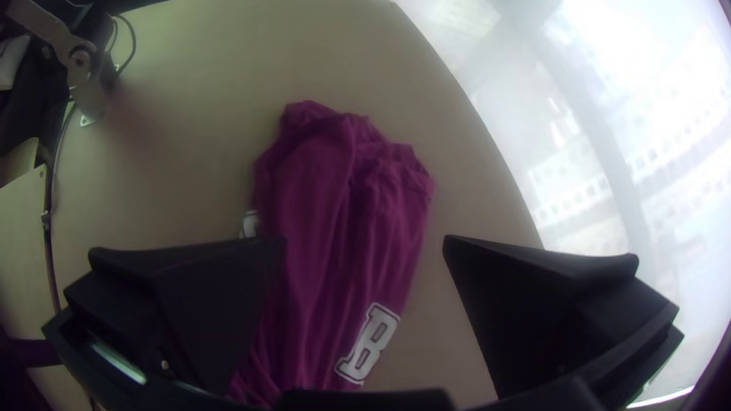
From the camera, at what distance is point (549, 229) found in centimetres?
59.4

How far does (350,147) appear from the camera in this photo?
0.273m

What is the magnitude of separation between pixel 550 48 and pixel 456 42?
12.61 inches

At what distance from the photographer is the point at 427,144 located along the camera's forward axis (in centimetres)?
40.2

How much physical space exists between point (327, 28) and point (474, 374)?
2.072ft

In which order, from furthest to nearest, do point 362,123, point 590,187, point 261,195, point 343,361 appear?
point 590,187, point 362,123, point 261,195, point 343,361

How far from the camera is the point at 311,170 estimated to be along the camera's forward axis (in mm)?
261

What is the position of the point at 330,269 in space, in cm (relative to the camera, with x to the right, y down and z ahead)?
(-3.4, 9.1, 24.0)

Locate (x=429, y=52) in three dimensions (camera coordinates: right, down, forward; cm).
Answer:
(14.3, -27.8, 54.0)

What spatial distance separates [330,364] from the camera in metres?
0.207

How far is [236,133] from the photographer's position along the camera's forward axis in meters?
0.291

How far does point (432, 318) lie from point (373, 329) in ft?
0.266

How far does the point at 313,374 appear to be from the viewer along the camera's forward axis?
19.5 centimetres

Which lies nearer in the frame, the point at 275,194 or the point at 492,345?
the point at 492,345

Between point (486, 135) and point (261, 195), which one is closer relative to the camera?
point (261, 195)

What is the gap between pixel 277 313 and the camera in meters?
0.208

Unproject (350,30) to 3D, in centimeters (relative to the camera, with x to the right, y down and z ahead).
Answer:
(-3.1, -28.9, 47.0)

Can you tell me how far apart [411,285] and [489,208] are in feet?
0.661

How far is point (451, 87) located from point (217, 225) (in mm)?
494

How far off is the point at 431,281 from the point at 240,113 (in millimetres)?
325

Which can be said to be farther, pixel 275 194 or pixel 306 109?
pixel 306 109

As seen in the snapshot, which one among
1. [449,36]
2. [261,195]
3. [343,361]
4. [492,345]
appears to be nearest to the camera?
[492,345]

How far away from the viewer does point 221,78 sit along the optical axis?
0.316 meters
